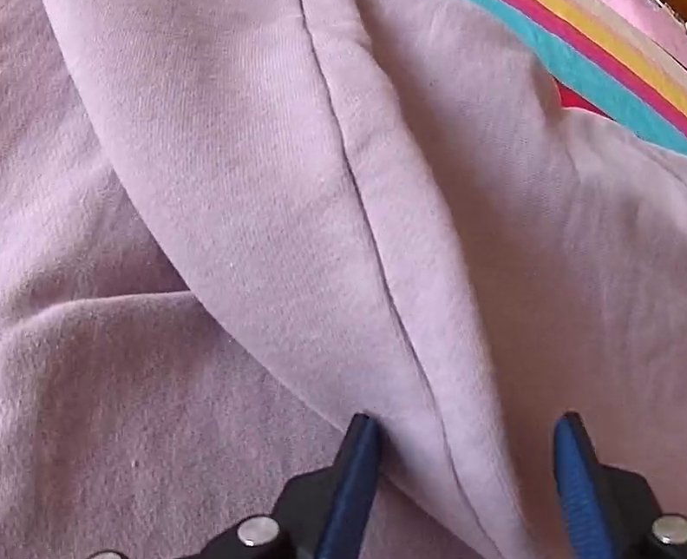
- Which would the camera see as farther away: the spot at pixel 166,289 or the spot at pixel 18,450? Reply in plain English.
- It's the spot at pixel 166,289.
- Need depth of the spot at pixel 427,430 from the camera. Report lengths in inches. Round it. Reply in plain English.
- Estimated at 4 in.
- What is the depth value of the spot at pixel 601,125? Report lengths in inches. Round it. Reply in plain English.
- Close to 9 in.
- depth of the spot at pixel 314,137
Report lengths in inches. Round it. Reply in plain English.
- 5 in.
